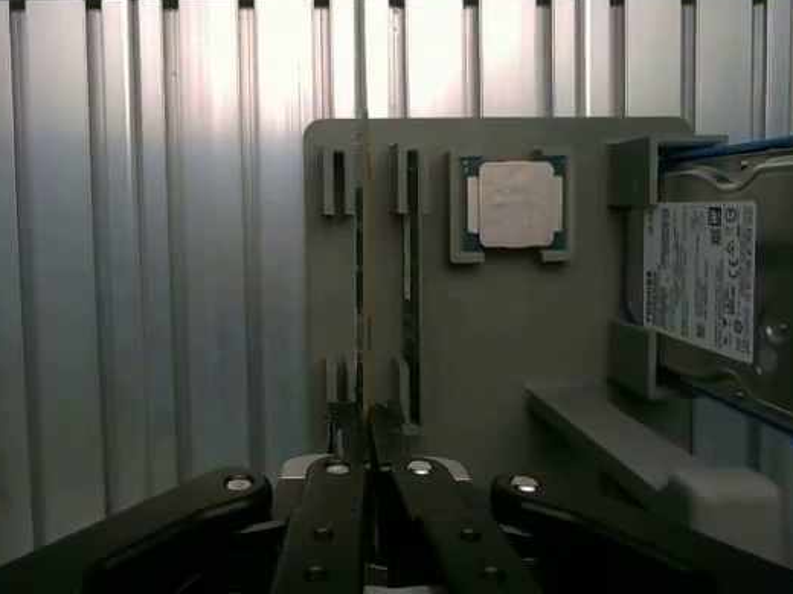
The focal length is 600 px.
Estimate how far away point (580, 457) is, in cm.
32.3
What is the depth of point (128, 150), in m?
0.316
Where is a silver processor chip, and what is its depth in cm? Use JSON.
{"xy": [519, 200], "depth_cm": 30.0}
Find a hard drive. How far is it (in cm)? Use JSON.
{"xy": [708, 276], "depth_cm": 24.6}
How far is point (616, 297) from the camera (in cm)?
31.8
